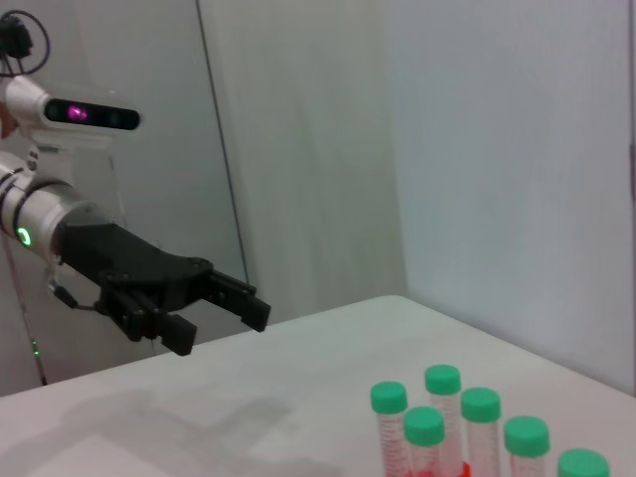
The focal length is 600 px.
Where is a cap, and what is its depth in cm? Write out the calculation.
Location: (527, 436)
Edge pixels: (526, 416), (526, 456)
Size in the image = 456 - 416 = 40 px
Actual size ≈ 1.9 cm
Distance = focal length × actual size / size in the image = 600 × 1.9 / 40 = 28.5 cm
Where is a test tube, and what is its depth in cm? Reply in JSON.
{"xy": [390, 404], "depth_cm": 32.7}
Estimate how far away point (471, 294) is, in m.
0.749
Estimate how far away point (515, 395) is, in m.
0.589
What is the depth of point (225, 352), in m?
0.782
